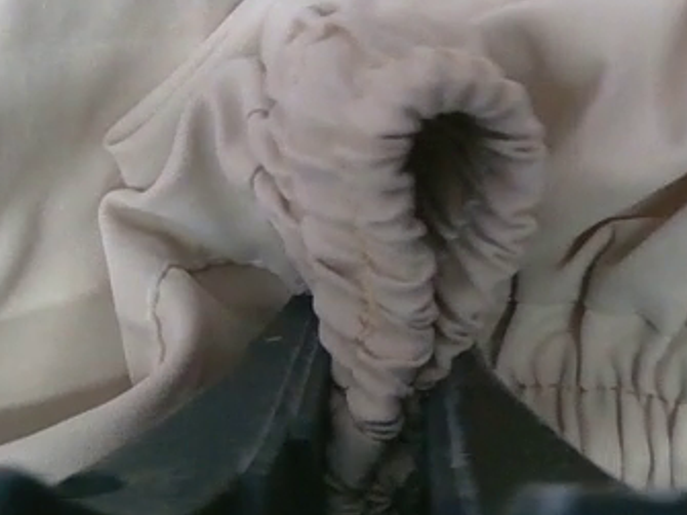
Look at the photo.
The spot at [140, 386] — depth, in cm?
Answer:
12.9cm
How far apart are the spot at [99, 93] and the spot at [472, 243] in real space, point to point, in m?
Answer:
0.057m
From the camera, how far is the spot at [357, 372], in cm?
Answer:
11.1cm
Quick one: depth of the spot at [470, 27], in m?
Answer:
0.116m
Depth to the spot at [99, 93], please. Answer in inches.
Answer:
5.0in
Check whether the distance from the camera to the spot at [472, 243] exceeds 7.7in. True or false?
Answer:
false
